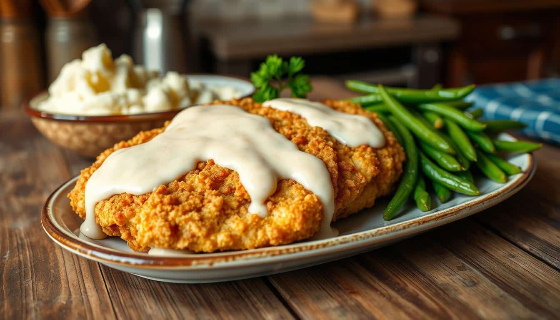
**Question:** Say how much deeper the bowl of mashed potatoes at (119, 99) sits than the breaded fried steak cutlet at (227, 199). Give it in cm. Roughly is fine.
**Answer:** 13 cm

**Question:** Camera distance of the ceramic bowl at (110, 125)? Give it in cm. Roughly is fine.
**Answer:** 55 cm

**Question:** For the green bean at (413, 92) and pixel (106, 176), which is farther from the camera?
**Answer:** the green bean at (413, 92)

**Question:** The steamed green bean pile — depth? Give it in cm. Roughly is fine.
**Answer:** 51 cm

**Question:** What's the camera's distance to pixel (316, 251)? Give it in cm. Roughly is fine.
**Answer:** 41 cm

